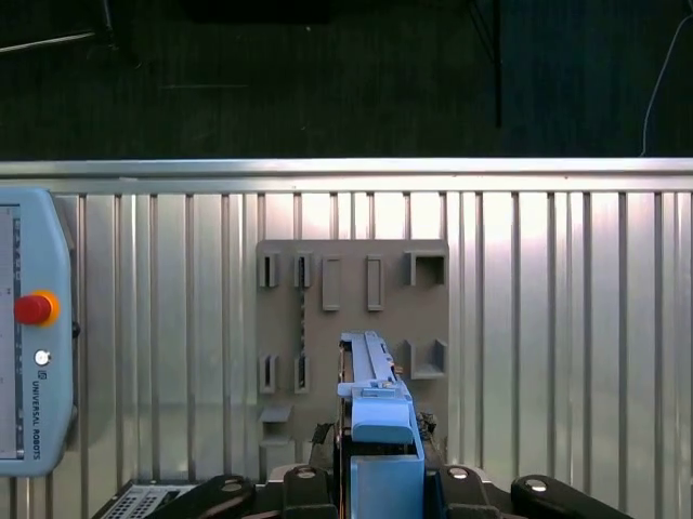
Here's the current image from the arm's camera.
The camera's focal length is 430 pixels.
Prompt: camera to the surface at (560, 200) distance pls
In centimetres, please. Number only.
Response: 46.9

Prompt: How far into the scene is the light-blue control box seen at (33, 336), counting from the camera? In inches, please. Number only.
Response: 16.7

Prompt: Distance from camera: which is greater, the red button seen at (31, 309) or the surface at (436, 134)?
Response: surface at (436, 134)

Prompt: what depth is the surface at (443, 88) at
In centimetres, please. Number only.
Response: 127.4

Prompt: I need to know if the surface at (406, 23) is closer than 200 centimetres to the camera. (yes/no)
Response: Yes.

